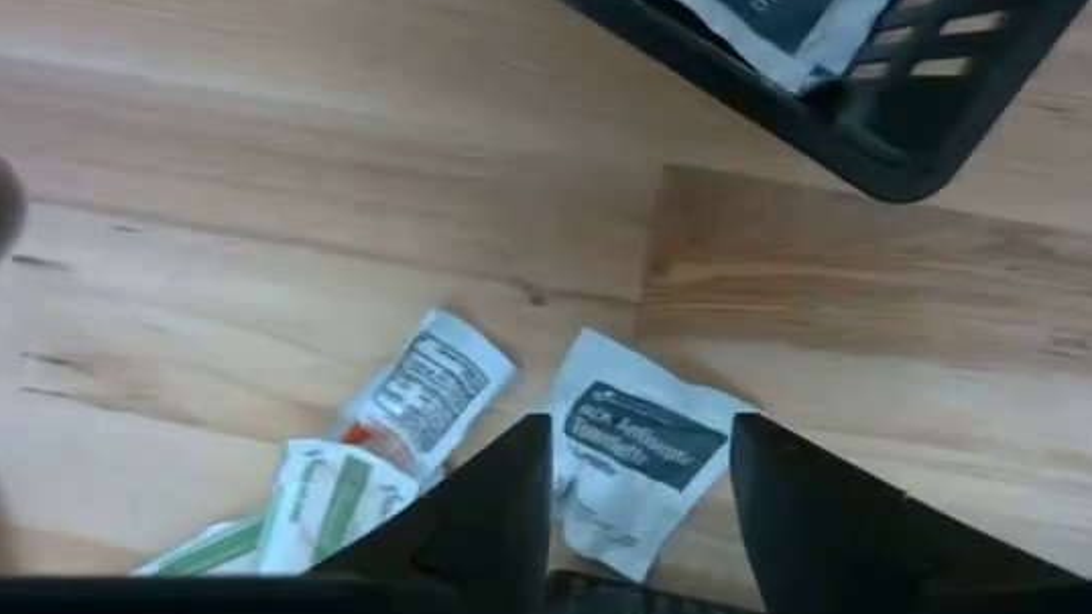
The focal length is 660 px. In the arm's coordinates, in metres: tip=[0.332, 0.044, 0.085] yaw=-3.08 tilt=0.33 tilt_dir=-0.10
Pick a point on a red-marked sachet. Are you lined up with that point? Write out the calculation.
Red-marked sachet: pixel (419, 389)
Where the gripper would land: (698, 355)
Offset right in the image ~ -0.065 m
Offset up in the image ~ -0.011 m
Image right, in the arm's axes = (cos(yaw), sin(yaw)) = (cos(-3.08), sin(-3.08)) = (-0.998, -0.062)
Image up, in the arm's axes = (-sin(yaw), cos(yaw)) = (0.062, -0.998)
Move = offset right * image right + offset up * image up = -0.065 * (-0.998, -0.062) + (-0.011) * (0.062, -0.998) = (0.064, 0.015) m
Target = tip + move = (0.332, 0.044) + (0.064, 0.015) = (0.396, 0.059) m
Distance to move = sqrt(0.064**2 + 0.015**2) = 0.066 m
Lined up (within 0.02 m)? 0.066 >= 0.02, so no
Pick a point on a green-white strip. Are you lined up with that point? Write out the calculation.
Green-white strip: pixel (318, 501)
Where the gripper would land: (698, 355)
Offset right in the image ~ -0.090 m
Offset up in the image ~ -0.040 m
Image right, in the arm's axes = (cos(yaw), sin(yaw)) = (cos(-3.08), sin(-3.08)) = (-0.998, -0.062)
Image up, in the arm's axes = (-sin(yaw), cos(yaw)) = (0.062, -0.998)
Move = offset right * image right + offset up * image up = -0.090 * (-0.998, -0.062) + (-0.040) * (0.062, -0.998) = (0.087, 0.046) m
Target = tip + move = (0.332, 0.044) + (0.087, 0.046) = (0.419, 0.090) m
Distance to move = sqrt(0.087**2 + 0.046**2) = 0.098 m
Lined up (within 0.02 m)? 0.098 >= 0.02, so no
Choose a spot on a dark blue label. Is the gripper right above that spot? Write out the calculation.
Dark blue label: pixel (633, 434)
Where the gripper would land: (698, 355)
Offset right in the image ~ -0.013 m
Offset up in the image ~ -0.020 m
Image right, in the arm's axes = (cos(yaw), sin(yaw)) = (cos(-3.08), sin(-3.08)) = (-0.998, -0.062)
Image up, in the arm's axes = (-sin(yaw), cos(yaw)) = (0.062, -0.998)
Move = offset right * image right + offset up * image up = -0.013 * (-0.998, -0.062) + (-0.020) * (0.062, -0.998) = (0.012, 0.021) m
Target = tip + move = (0.332, 0.044) + (0.012, 0.021) = (0.344, 0.065) m
Distance to move = sqrt(0.012**2 + 0.021**2) = 0.024 m
Lined up (within 0.02 m)? 0.024 >= 0.02, so no
